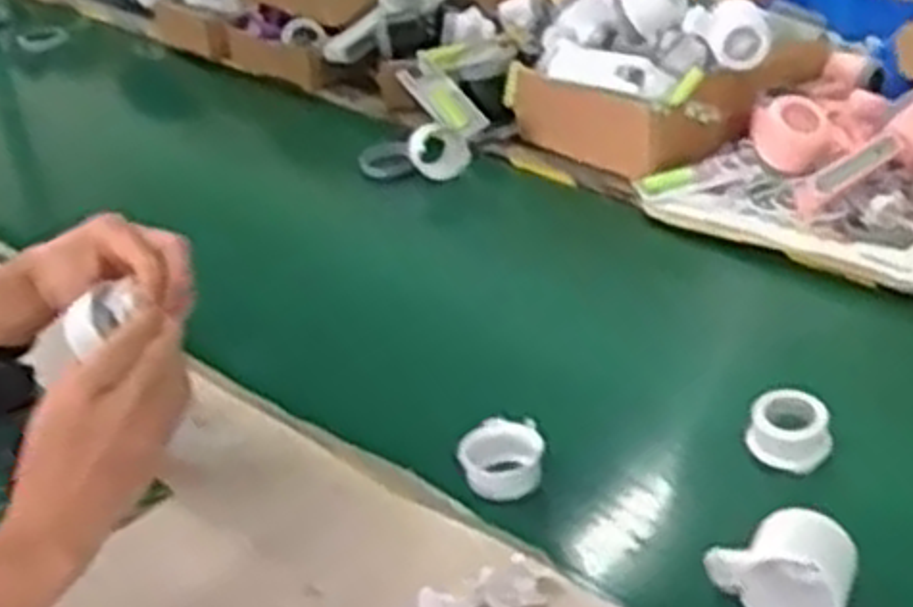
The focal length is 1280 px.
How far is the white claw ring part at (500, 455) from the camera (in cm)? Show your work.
Opposite edges: (455, 454), (545, 454)
Real size ≈ 5.9 cm
Size in pixels = 545 - 455 = 90 px
Depth = focal length * real size / size in pixels = 1280 * 5.9 / 90 = 83.9 cm
